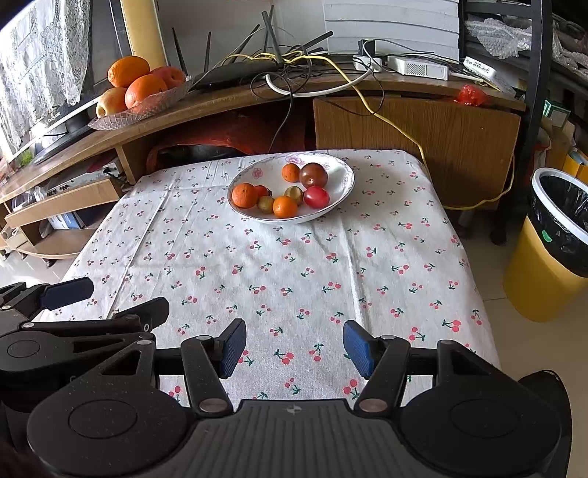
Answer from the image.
At which pixel can you see a red tomato, and how far away, in centimetres? Format: JSON
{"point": [316, 197], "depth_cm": 35}

Based on this photo, what's the distance between the dark tomato seen at (313,174) and the surface at (393,40)? Measure in centimetres. Format: JSON
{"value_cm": 56}

Point to an apple. Format: JSON
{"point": [110, 103]}

